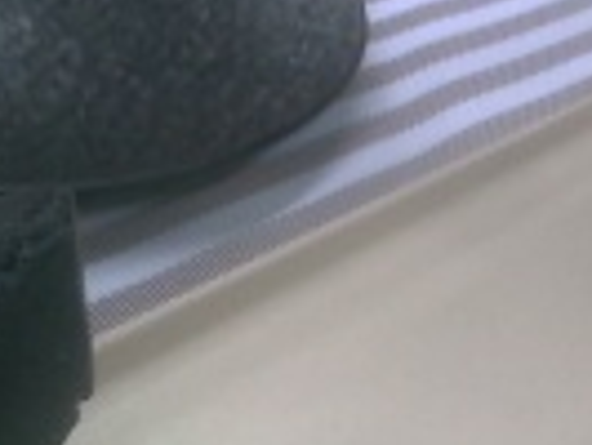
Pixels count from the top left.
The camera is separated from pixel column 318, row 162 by 0.292 m.
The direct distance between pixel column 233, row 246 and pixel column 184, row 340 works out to 0.039 m.
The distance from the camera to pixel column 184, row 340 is 0.229 m.
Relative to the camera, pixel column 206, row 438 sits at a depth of 0.214 m.
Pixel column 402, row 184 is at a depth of 0.290 m.
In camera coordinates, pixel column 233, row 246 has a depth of 0.261 m.
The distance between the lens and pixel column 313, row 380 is 0.228 m.
